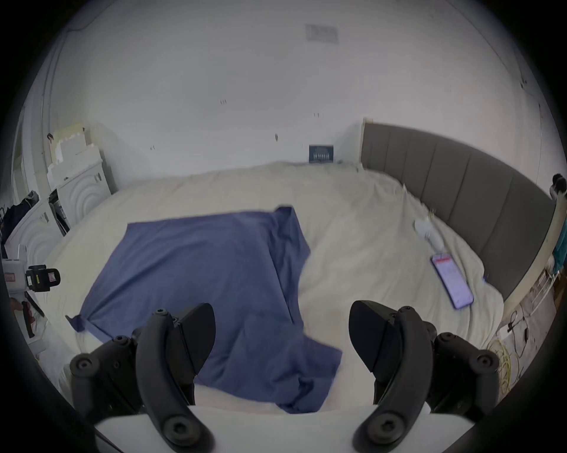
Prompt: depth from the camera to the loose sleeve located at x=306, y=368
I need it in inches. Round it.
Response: 7

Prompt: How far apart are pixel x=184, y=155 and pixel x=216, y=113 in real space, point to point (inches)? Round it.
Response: 15

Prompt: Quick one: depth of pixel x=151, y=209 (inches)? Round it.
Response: 24

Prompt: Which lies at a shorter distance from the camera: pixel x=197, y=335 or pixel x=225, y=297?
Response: pixel x=197, y=335

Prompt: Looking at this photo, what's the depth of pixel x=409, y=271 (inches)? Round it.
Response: 12

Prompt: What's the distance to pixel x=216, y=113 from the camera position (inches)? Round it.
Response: 35

